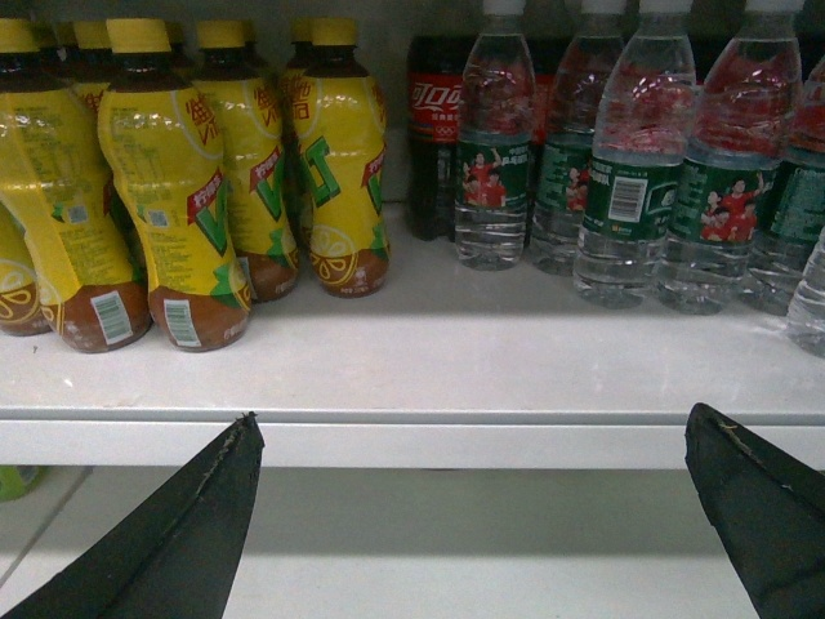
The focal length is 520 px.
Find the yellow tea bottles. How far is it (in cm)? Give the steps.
Position in the image: (181, 194)
Endpoints: (121, 196), (223, 167)
Span in the image = √((223 - 121)² + (196 - 167)²) = 106 px
Real span ≈ 6.1 cm
Depth = focal length × real span / span in the image = 520 × 6.1 / 106 = 29.9 cm
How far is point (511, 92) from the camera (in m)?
0.403
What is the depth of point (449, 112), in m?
0.455
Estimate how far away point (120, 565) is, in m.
0.064
